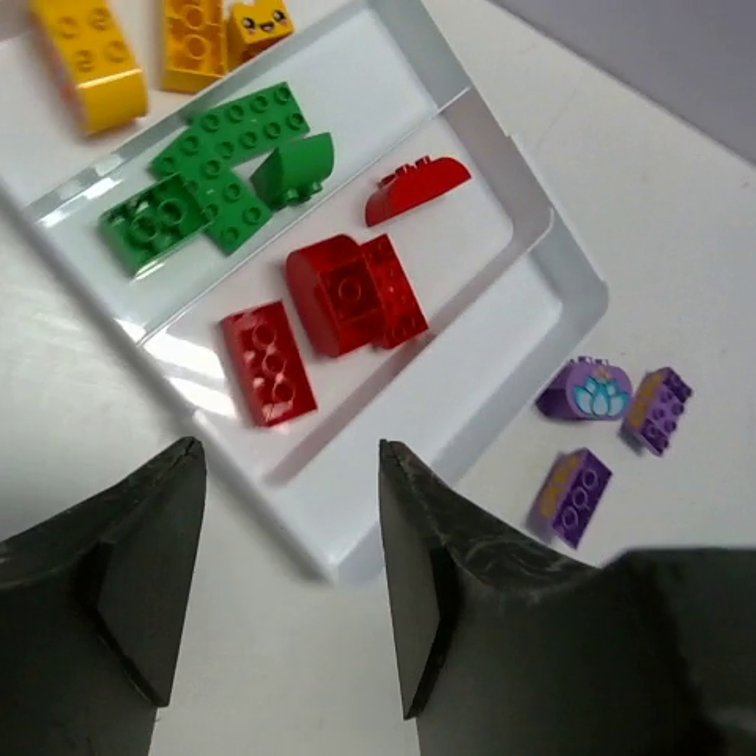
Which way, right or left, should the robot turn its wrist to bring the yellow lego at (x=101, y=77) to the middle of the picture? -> left
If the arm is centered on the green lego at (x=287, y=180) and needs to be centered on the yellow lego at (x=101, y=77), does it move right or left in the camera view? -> left
